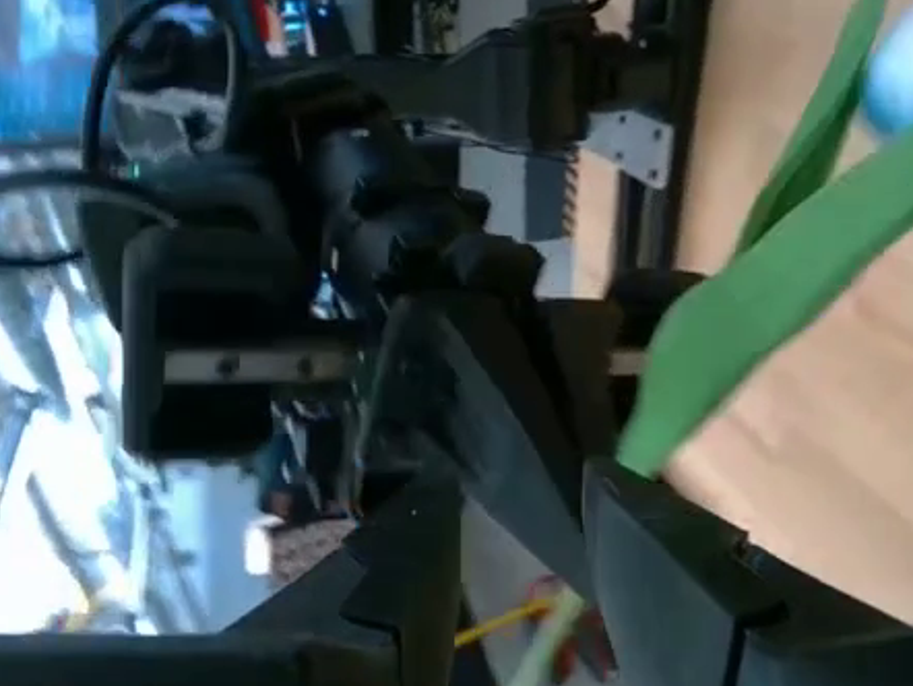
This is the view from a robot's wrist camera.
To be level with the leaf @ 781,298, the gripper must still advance 1.7 centimetres.
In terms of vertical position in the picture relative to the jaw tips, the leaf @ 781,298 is further up.
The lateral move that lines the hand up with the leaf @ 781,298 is 4.3 centimetres right.
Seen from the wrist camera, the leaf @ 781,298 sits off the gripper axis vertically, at 2.7 centimetres up.
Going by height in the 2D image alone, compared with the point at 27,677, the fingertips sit higher.
